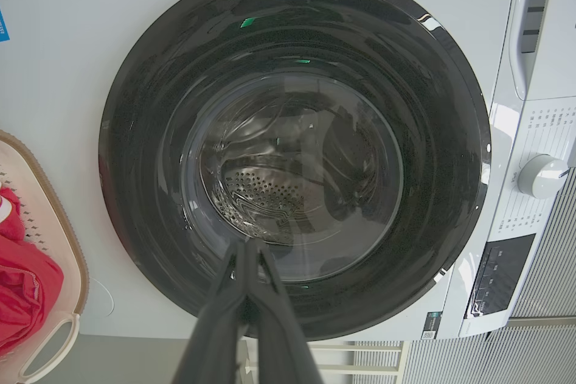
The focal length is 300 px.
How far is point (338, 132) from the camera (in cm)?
35.9
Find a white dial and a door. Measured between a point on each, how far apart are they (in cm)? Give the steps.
White dial: pixel (543, 176), depth ≈ 32.6 cm
Door: pixel (146, 165), depth ≈ 35.0 cm
Offset in the image plane ≈ 45.6 cm
Depth offset = 35.0 - 32.6 = 2.4 cm
Total distance = √(offset in the image plane² + depth offset²) = √(45.6² + 2.4²) = 45.7 cm
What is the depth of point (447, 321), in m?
0.446
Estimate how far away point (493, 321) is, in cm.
45.5
